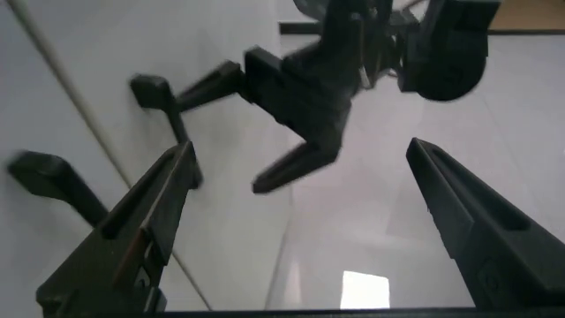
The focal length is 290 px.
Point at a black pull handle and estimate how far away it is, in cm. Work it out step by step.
Position in the image: (46, 175)
Endpoints: (53, 198), (71, 165)
Size in the image = √((71 − 53)² + (198 − 165)²) = 38 px
Physical size ≈ 2.0 cm
Depth = focal length × physical size / size in the image = 290 × 2.0 / 38 = 15.3 cm
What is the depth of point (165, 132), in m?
0.252
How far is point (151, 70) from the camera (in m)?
0.227
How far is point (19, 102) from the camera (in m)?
0.139
